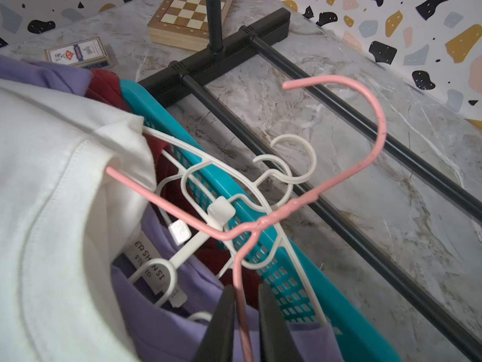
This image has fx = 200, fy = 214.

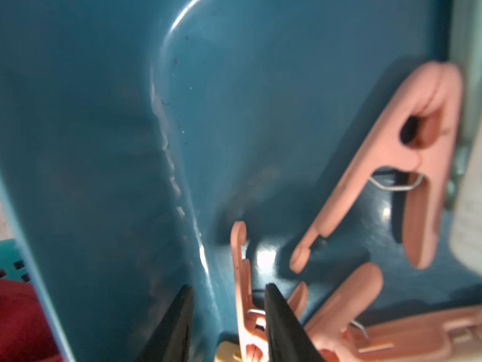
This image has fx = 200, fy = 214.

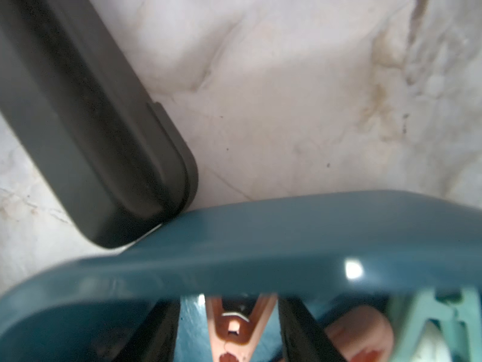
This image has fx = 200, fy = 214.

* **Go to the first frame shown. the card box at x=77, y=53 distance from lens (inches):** 14.1
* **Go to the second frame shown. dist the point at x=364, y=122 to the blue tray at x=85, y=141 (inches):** 4.0
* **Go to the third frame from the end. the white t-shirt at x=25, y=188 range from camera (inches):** 4.1
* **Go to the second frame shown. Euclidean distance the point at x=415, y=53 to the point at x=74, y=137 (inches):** 4.6
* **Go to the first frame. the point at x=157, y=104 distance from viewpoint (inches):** 8.1
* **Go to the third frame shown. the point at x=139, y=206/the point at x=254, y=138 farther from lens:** point at x=254, y=138
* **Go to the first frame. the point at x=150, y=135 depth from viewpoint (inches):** 6.8
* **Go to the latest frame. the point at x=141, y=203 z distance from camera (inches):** 2.4
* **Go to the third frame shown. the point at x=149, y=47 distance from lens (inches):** 3.4
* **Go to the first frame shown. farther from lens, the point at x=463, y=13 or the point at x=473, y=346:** point at x=463, y=13
